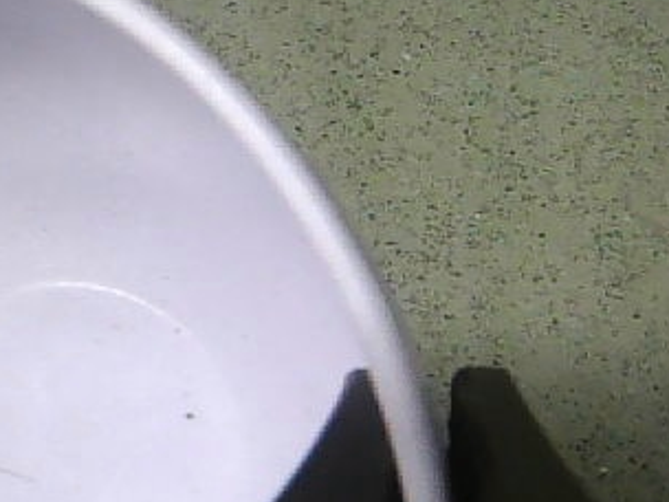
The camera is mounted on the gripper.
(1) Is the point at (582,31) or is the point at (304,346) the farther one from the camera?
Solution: point at (582,31)
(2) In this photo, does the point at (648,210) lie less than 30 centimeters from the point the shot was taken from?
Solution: No
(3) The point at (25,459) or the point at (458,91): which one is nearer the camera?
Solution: point at (25,459)
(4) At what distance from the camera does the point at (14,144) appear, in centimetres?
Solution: 14.7
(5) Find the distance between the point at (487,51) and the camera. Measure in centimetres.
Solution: 46.5
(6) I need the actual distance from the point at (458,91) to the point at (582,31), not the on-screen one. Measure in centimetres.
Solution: 6.2
